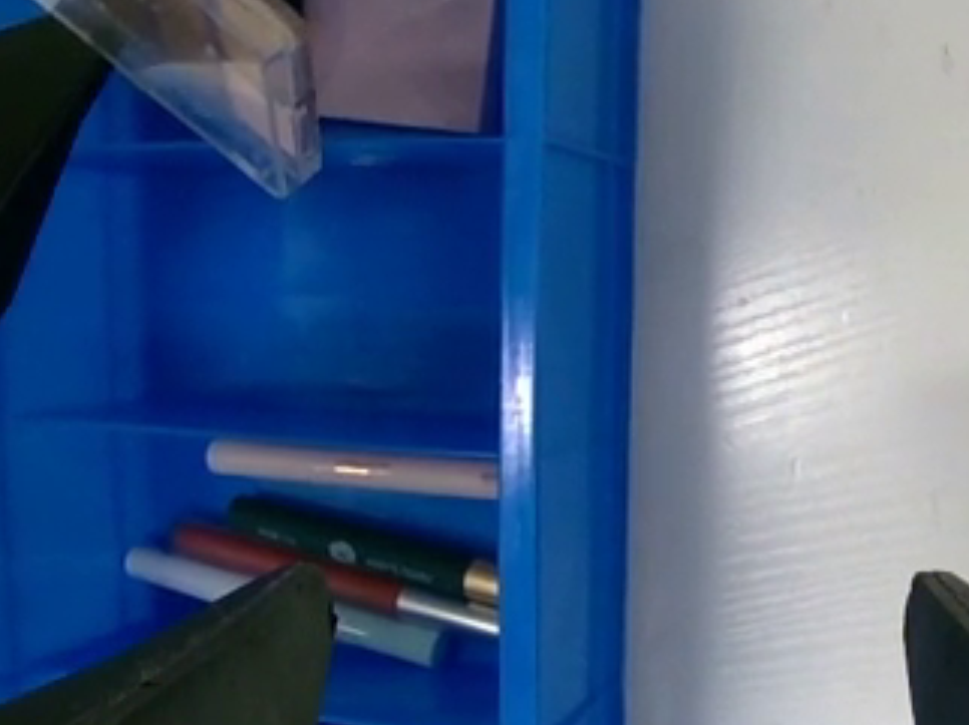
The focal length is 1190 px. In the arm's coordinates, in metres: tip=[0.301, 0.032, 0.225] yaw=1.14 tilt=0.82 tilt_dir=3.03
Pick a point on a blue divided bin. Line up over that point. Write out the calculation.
Blue divided bin: pixel (434, 299)
Going straight down, the gripper lands at: (876, 439)
Gap right in the image ≈ -0.139 m
Gap up in the image ≈ 0.042 m
Image right, in the arm's axes = (cos(yaw), sin(yaw)) = (cos(1.14), sin(1.14)) = (0.418, 0.909)
Image up, in the arm's axes = (-sin(yaw), cos(yaw)) = (-0.909, 0.418)
Move = gap right · image right + gap up · image up = -0.139 · (0.418, 0.909) + 0.042 · (-0.909, 0.418) = (-0.096, -0.109) m
Goal = tip + move = (0.301, 0.032) + (-0.096, -0.109) = (0.205, -0.077) m
Distance to move = √((-0.096)² + (-0.109)²) = 0.145 m
Lined up already (within 0.02 m)? 0.145 ≥ 0.02, so no
